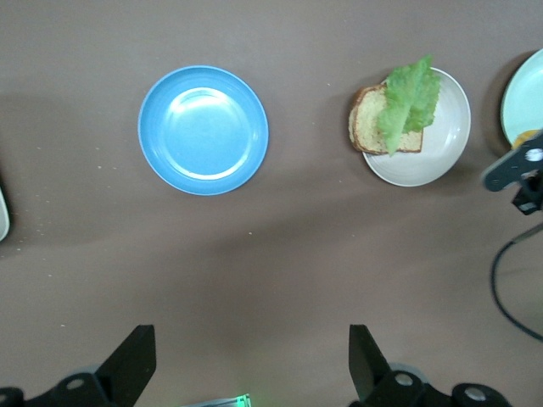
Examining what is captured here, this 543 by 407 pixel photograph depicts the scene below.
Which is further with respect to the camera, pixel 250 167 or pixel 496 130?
pixel 496 130

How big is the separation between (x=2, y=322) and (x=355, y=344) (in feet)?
2.27

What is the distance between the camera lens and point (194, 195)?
1.837 feet

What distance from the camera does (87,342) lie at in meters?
0.61

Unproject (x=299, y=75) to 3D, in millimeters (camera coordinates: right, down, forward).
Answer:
(40, -213, 528)

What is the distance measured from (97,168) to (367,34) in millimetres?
486

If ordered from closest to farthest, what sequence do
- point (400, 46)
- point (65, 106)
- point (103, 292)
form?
point (65, 106) < point (400, 46) < point (103, 292)

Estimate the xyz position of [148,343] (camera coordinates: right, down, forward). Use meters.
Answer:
(-0.055, 0.059, 0.142)

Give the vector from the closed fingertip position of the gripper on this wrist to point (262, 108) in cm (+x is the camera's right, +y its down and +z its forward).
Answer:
(-0.8, -21.6, 34.5)

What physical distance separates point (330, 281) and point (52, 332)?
52.3 centimetres

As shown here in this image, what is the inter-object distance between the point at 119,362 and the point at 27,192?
1.763 feet

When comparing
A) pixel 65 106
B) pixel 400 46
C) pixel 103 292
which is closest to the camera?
pixel 65 106

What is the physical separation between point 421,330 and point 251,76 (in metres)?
0.61

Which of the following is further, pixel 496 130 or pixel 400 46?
pixel 496 130

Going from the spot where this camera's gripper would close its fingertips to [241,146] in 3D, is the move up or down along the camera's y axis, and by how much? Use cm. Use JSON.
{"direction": "up", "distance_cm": 16.2}

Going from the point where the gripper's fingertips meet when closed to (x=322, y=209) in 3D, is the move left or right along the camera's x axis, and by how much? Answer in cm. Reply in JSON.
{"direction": "right", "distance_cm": 9.8}

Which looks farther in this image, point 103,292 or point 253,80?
point 103,292

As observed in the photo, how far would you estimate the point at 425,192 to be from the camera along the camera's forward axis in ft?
2.01

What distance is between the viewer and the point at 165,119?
0.51 meters

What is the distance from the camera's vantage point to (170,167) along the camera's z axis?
0.53 m

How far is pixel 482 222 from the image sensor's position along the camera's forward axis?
25.40 inches

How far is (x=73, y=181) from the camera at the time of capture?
529mm

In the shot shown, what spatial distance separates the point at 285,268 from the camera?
0.62 meters

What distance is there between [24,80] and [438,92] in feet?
2.11

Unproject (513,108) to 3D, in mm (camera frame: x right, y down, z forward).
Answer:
(424, -176, 577)

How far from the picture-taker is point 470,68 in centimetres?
56.0

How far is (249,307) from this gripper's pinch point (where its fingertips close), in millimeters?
485
